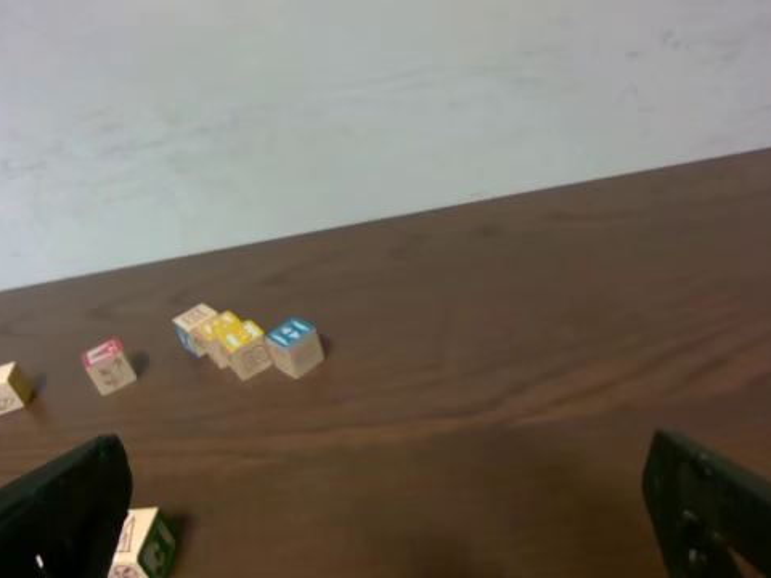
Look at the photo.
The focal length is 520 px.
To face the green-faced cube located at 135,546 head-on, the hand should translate one hundred nineteen millimetres to the left and one hundred fifty-two millimetres down.
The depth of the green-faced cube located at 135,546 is two hundred fifty-six millimetres.
